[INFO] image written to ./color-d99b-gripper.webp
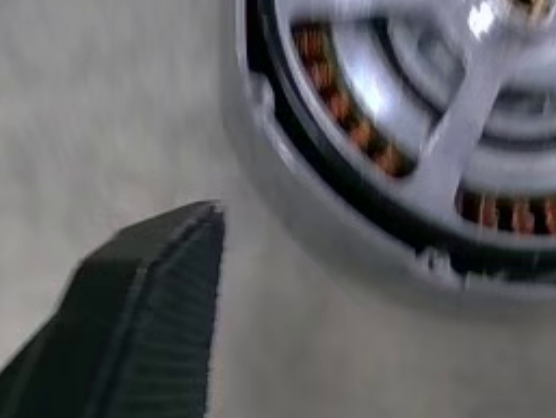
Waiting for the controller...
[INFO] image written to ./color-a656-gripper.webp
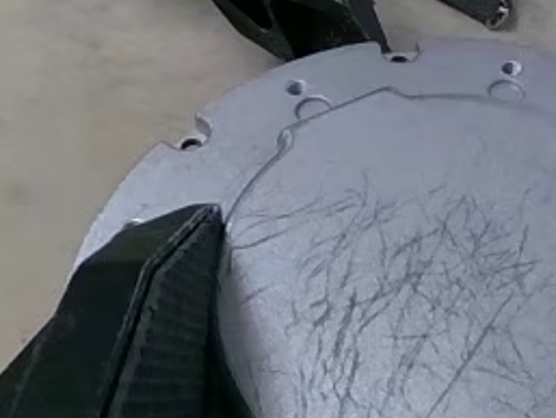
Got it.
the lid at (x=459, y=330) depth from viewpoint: 0.09 m
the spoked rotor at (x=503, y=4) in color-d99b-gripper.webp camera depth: 0.13 m
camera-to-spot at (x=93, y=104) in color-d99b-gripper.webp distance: 0.13 m
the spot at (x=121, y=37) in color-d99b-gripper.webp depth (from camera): 0.14 m
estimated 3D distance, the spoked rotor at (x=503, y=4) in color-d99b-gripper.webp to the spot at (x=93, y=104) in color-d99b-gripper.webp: 0.07 m
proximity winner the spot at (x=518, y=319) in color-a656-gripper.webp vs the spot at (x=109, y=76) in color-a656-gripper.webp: The spot at (x=518, y=319) in color-a656-gripper.webp
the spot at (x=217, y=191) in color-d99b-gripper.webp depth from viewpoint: 0.14 m
